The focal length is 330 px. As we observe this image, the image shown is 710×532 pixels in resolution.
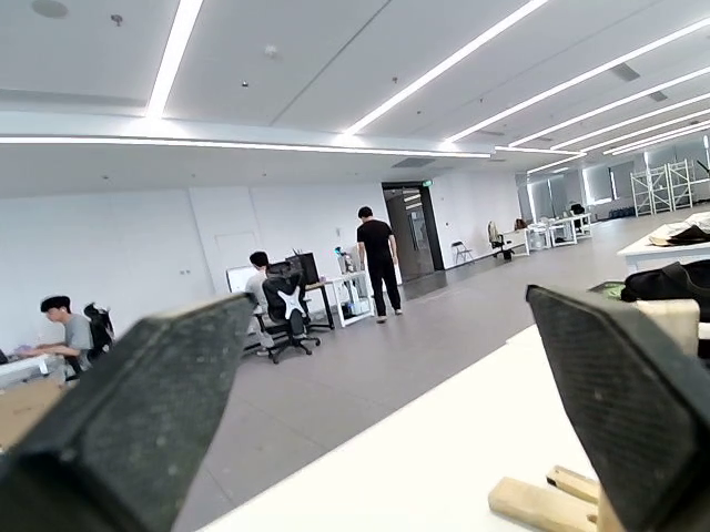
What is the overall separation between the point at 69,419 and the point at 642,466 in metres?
0.09

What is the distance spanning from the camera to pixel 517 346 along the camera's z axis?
793 millimetres

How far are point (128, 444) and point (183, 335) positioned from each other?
0.02 m

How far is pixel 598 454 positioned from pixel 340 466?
0.47 meters

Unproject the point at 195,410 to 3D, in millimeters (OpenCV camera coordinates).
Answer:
(-34, 25, 67)

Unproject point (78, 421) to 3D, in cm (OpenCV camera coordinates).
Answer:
(-4.1, 1.9, 4.7)

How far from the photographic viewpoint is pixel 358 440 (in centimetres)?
52.6

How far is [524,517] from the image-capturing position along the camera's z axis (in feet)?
1.09

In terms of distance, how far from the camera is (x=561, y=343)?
0.08 m

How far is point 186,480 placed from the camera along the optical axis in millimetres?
64

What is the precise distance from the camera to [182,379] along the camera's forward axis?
64 millimetres

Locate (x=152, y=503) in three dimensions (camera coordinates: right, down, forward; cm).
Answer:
(-3.6, 3.7, 5.6)

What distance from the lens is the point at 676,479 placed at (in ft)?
0.16

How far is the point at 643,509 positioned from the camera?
0.06 metres

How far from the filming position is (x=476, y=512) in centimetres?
36.5
